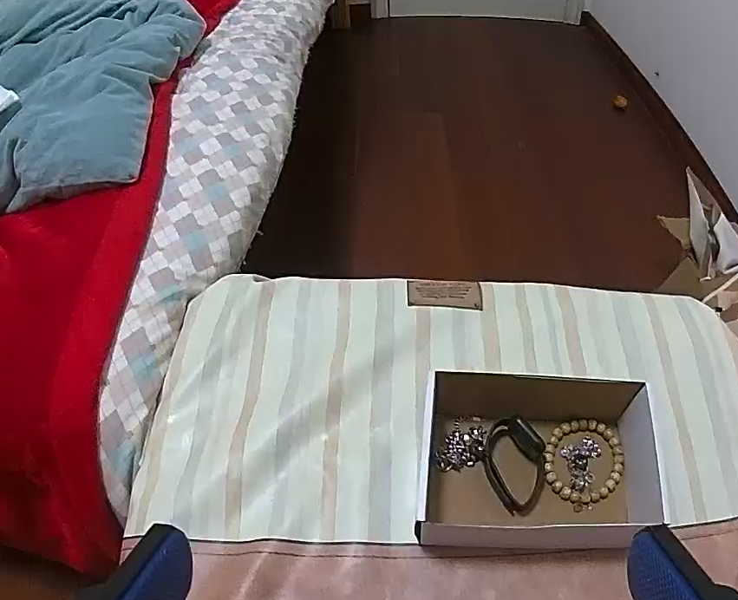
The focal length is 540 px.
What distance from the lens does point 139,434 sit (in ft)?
1.457

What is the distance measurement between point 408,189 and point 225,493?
1044mm

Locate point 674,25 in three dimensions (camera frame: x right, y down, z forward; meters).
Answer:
(0.926, -0.909, 1.319)

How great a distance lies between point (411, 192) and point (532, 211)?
303mm

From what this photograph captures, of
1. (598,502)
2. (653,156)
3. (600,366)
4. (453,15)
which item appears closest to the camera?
(598,502)

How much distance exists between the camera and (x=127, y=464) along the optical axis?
0.433m

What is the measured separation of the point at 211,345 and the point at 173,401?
6.6cm

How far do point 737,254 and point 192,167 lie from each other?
3.182ft

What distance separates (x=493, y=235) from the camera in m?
1.212

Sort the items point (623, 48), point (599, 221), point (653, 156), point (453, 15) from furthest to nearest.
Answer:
point (453, 15) > point (623, 48) > point (653, 156) > point (599, 221)

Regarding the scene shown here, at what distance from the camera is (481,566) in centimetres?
35.9

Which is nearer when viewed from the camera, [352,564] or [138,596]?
[138,596]

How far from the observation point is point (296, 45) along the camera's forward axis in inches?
39.67

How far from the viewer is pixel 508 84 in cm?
168.0

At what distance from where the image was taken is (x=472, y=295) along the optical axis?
1.710ft

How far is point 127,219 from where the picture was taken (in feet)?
1.890

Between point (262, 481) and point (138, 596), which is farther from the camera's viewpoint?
point (262, 481)

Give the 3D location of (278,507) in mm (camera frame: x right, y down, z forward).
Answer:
(-74, 164, 399)

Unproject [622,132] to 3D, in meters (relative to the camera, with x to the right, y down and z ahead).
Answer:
(0.781, -0.555, 1.492)

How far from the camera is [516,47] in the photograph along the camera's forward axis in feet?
6.170

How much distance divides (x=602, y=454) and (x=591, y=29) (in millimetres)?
2196

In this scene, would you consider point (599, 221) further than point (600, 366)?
Yes

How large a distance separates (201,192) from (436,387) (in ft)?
1.336
